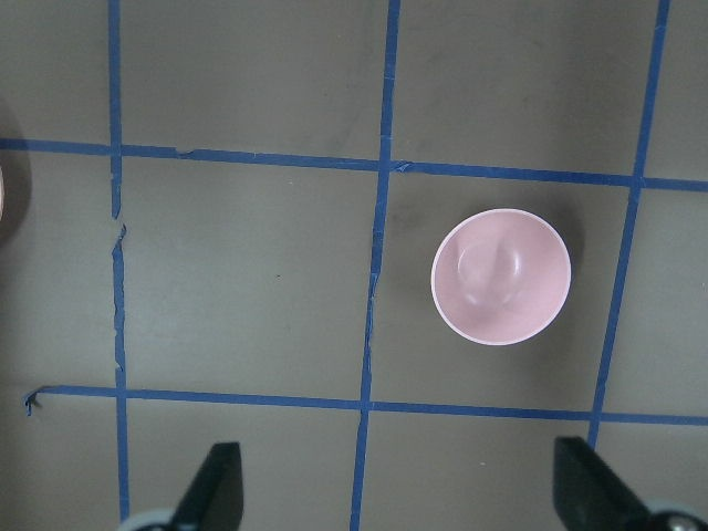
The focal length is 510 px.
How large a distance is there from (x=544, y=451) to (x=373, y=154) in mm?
351

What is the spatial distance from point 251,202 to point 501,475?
377 millimetres

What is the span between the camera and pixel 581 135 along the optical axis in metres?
0.467

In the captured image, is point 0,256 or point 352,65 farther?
point 0,256

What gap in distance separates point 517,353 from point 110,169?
423 millimetres

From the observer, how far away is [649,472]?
53.9 centimetres

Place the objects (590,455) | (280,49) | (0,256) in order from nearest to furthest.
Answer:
(590,455) → (280,49) → (0,256)

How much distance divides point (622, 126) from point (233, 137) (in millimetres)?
352

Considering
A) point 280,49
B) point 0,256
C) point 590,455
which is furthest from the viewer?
point 0,256

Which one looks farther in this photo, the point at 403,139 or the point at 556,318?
the point at 556,318

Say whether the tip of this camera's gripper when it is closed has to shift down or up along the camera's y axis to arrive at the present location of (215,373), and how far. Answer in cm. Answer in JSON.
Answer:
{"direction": "down", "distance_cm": 4.7}

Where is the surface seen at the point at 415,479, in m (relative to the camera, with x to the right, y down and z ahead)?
(0.063, 0.221, 0.536)

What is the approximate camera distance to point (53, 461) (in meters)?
0.526

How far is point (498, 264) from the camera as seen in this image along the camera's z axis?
0.485 m

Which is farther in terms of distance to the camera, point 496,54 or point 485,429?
point 485,429

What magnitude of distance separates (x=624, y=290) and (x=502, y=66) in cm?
24.3

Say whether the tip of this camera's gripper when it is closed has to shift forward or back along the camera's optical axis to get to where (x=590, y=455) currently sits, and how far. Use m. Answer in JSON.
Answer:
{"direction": "back", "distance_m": 0.029}

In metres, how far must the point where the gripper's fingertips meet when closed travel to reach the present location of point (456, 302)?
0.326

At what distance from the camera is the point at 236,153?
0.464 m

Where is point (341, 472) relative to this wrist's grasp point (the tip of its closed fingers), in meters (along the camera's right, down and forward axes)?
(-0.027, 0.156, 0.372)

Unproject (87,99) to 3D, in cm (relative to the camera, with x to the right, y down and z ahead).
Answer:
(-23.6, -14.9, 45.3)

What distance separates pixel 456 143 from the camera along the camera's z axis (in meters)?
0.466

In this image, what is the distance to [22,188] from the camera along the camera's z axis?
0.467m

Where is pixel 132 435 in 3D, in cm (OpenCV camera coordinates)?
(-22.6, 17.0, 52.0)

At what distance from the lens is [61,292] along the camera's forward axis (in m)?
0.488

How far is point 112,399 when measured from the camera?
0.512 metres

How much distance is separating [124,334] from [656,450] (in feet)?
1.818
